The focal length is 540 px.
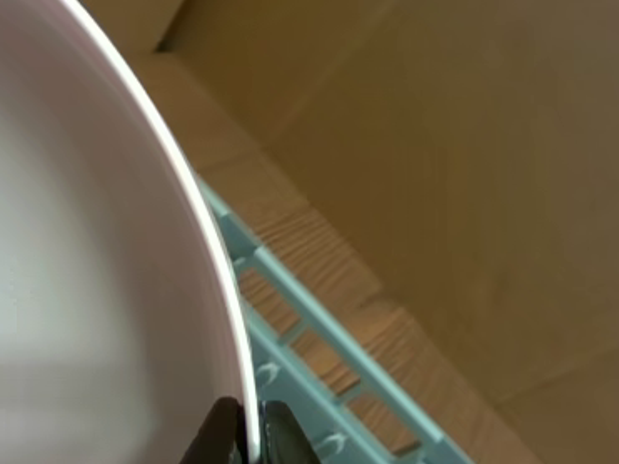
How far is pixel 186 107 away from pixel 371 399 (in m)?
0.386

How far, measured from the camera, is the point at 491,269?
0.555 metres

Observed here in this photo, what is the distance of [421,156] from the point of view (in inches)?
21.79

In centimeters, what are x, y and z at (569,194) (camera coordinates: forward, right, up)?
(50.7, 22.9, 3.3)

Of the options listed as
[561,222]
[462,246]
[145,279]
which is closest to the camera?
[145,279]

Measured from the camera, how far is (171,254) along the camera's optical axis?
0.104 m

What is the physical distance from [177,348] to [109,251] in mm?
25

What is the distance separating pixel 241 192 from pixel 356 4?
0.717 ft

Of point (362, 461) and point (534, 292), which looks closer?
point (362, 461)

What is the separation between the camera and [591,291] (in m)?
0.522

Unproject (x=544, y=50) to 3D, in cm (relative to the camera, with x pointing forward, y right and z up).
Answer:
(48.6, 19.9, 15.5)

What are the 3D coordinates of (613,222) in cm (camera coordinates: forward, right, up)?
(49.9, 26.1, 0.8)

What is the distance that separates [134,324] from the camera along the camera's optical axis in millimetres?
112

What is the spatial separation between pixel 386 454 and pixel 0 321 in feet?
0.948

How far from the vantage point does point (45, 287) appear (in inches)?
4.44

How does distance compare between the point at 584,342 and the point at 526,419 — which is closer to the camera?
the point at 584,342

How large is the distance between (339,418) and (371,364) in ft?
0.144

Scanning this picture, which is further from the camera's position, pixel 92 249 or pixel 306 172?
pixel 306 172

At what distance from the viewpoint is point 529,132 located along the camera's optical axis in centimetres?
50.7

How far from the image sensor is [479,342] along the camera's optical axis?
0.581m

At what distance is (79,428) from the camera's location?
0.119 m

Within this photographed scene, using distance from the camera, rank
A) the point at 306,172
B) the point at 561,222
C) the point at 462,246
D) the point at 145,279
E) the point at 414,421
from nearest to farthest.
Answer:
the point at 145,279
the point at 414,421
the point at 561,222
the point at 462,246
the point at 306,172

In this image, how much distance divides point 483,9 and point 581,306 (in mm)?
285
